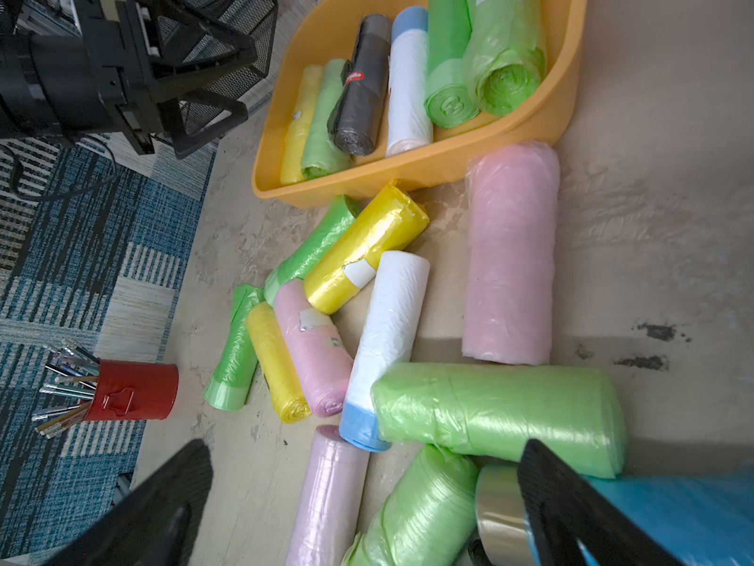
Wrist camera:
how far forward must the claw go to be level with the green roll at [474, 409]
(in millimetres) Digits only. 72
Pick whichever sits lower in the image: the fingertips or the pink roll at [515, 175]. the fingertips
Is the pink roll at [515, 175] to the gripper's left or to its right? right
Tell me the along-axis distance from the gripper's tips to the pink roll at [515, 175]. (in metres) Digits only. 0.150
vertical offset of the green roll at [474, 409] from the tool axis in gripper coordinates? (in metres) 0.057 down
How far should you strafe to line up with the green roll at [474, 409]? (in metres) 0.063 to the right
